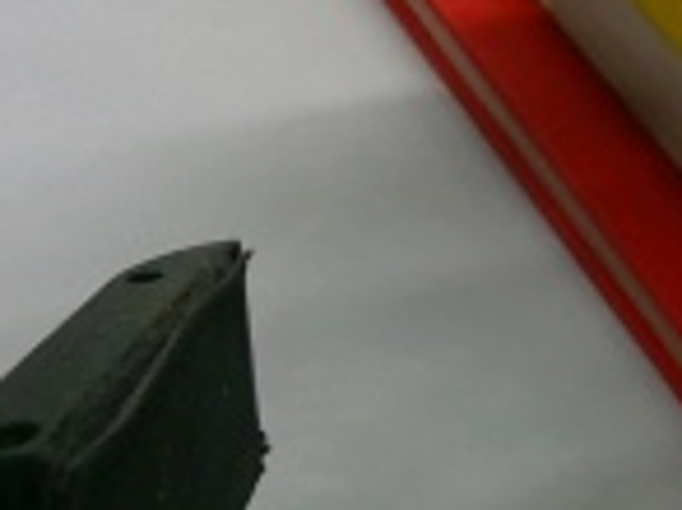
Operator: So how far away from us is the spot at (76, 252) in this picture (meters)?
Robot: 0.150 m.
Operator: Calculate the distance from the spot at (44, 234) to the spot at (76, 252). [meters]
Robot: 0.006 m.
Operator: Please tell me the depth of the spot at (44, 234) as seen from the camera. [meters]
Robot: 0.152 m.
